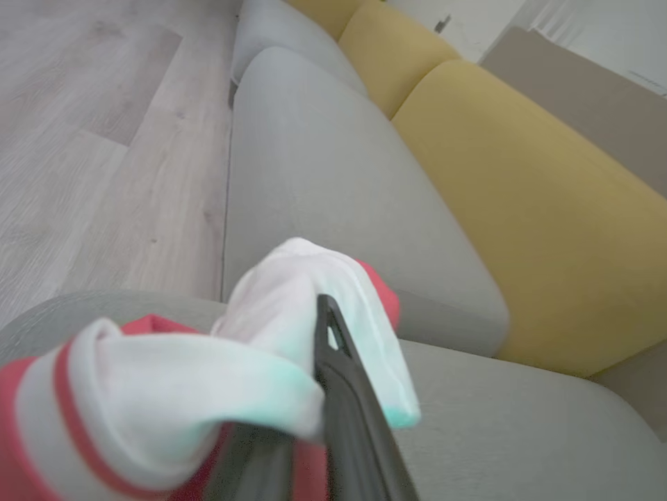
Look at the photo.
Depth estimate for pixel (x=541, y=411), please. Reply in plain English. The distance between the lens and pixel (x=541, y=411) is 53.7 cm.
Depth estimate for pixel (x=438, y=42), please. Reply in plain English. The distance between the lens and pixel (x=438, y=42) is 159.0 cm.
Depth estimate for pixel (x=457, y=309), please. Reply in plain English. The distance between the lens and pixel (x=457, y=309) is 65.9 cm.
